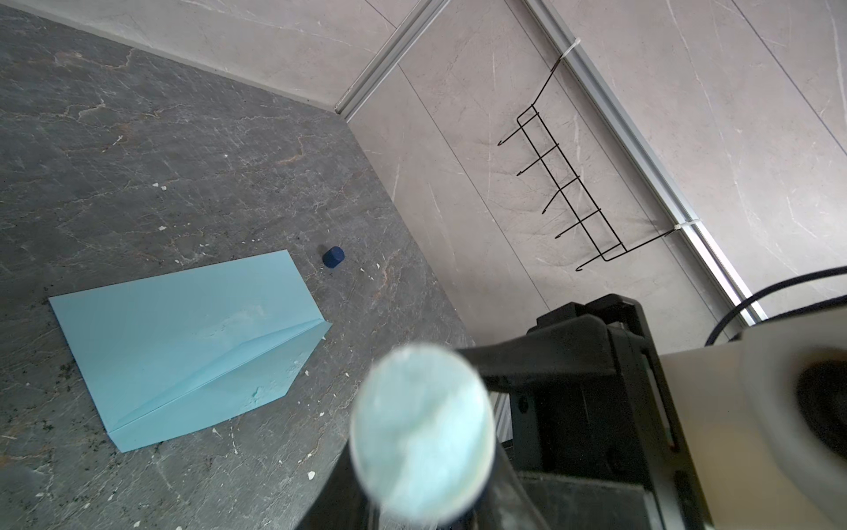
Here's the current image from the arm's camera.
Q: Supposing the image were spun a quarter turn twice, would the small dark blue cap near column 333, row 256 lie to the right or left of the light blue envelope?
A: left
Q: In which direction, leftward or rightward from the camera, would a sideways sweep of the light blue envelope bring it into contact with the small dark blue cap near column 333, row 256?
A: rightward
Q: Suppose a lens blur is added that grows stronger with distance from the camera. Which of the light blue envelope or the small dark blue cap near column 333, row 256 would be more blurred?
A: the small dark blue cap
Q: Pulled directly away from the camera, would the light blue envelope lead the way ahead of the small dark blue cap near column 333, row 256?
A: no
